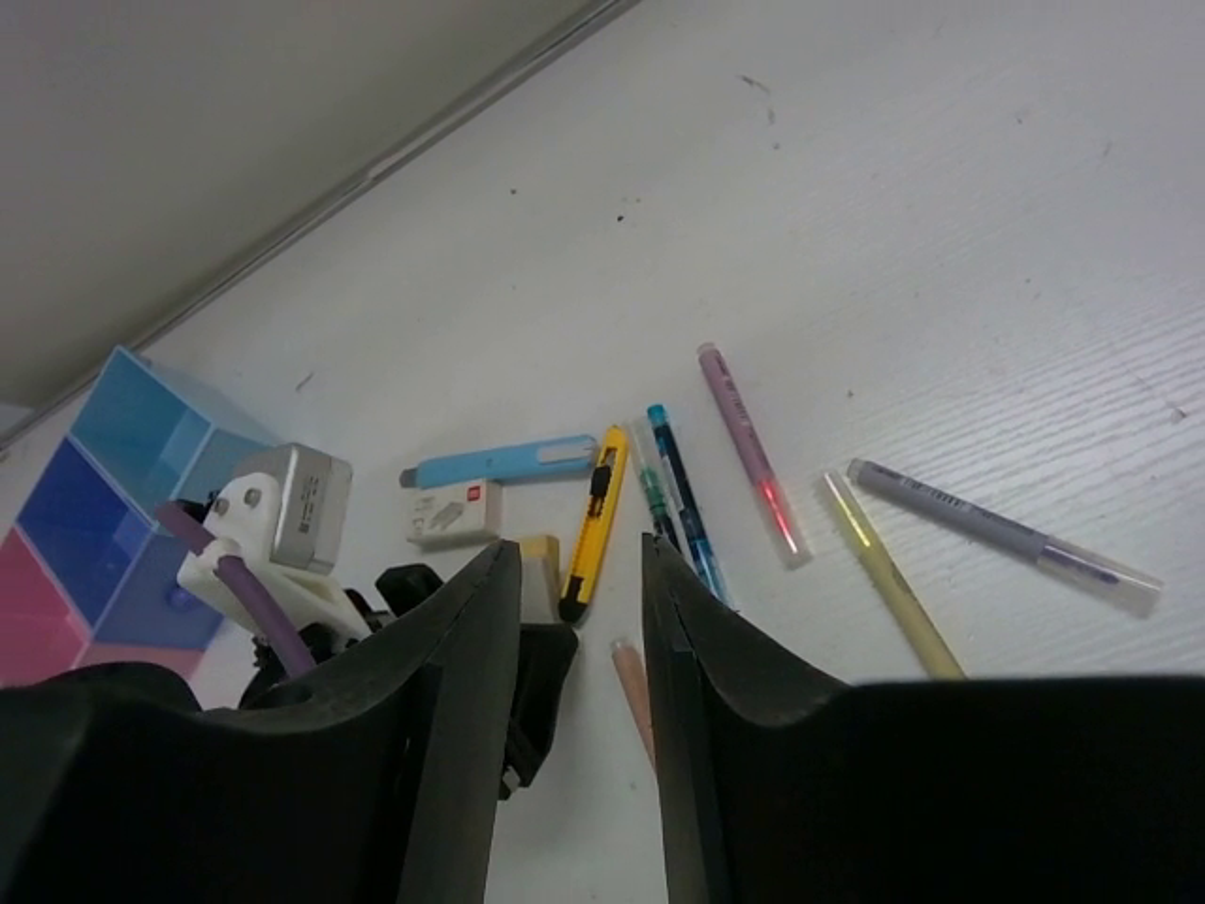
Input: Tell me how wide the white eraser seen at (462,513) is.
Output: 3.3 cm
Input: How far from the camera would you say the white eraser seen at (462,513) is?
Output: 41.1 cm
